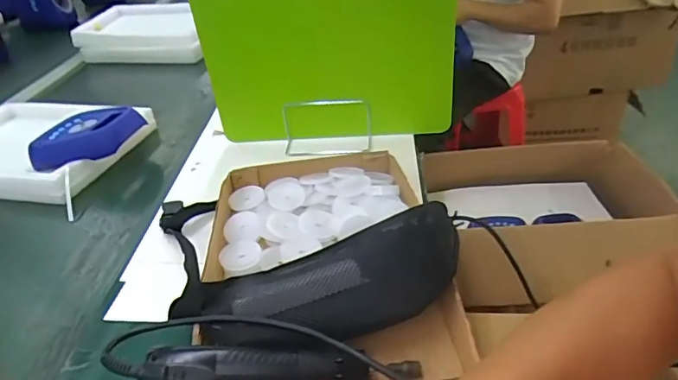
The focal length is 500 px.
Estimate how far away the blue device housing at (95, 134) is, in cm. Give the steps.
Edge pixels: (28, 151), (147, 122)
True size ≈ 21.6 cm
Size in the image = √((147 − 28)² + (151 − 122)²) = 122 px
Depth = focal length × true size ÷ size in the image = 500 × 21.6 ÷ 122 = 88.5 cm
